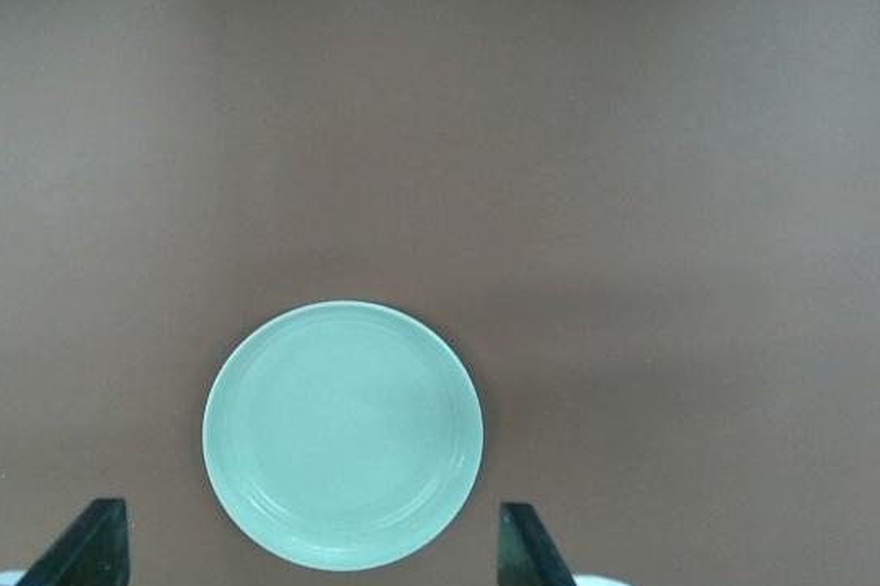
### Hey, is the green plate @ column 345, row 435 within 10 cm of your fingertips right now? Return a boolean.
False

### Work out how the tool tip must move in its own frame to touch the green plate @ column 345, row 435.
Right 0.1 cm, down 8.6 cm, forward 29.8 cm

